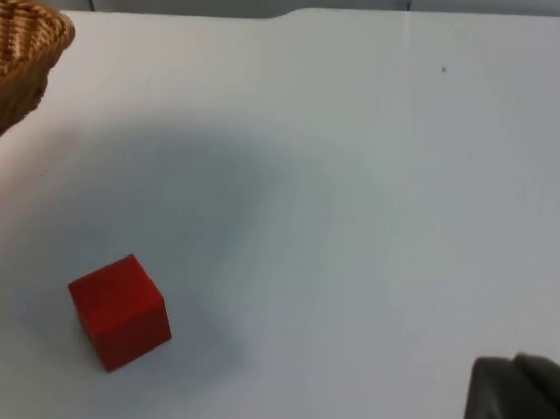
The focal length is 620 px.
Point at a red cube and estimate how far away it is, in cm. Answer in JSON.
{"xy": [120, 306], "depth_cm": 41.7}
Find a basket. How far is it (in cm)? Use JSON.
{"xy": [6, 38], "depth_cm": 48.5}
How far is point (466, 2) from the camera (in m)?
0.766
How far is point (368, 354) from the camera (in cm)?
45.0
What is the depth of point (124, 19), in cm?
75.8
